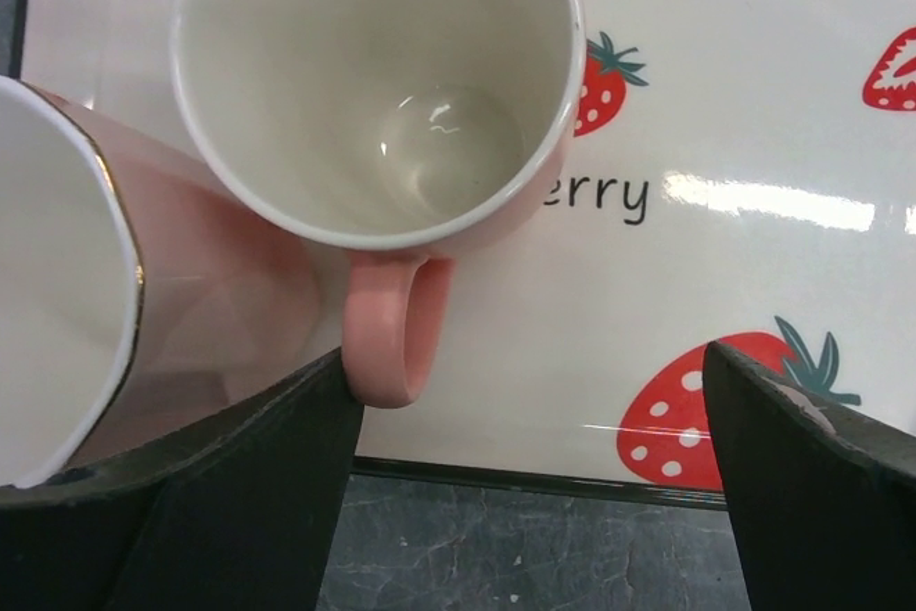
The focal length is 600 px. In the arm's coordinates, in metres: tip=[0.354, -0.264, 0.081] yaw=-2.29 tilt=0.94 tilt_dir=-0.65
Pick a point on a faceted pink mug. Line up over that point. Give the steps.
Faceted pink mug: pixel (27, 269)
Going straight down, the gripper lands at: (550, 346)
Offset right in the image ≈ -0.127 m
Offset up in the image ≈ 0.022 m
Image right, in the arm's axes = (cos(yaw), sin(yaw)) = (cos(-2.29), sin(-2.29)) = (-0.659, -0.752)
Image up, in the arm's axes = (-sin(yaw), cos(yaw)) = (0.752, -0.659)
Move = offset right × image right + offset up × image up = -0.127 × (-0.659, -0.752) + 0.022 × (0.752, -0.659) = (0.100, 0.081) m
Target = tip + move = (0.354, -0.264) + (0.100, 0.081) = (0.454, -0.183) m
Length of the move = √(0.100² + 0.081²) = 0.129 m
Lined up before moving (within 0.02 m)? 0.129 ≥ 0.02, so no
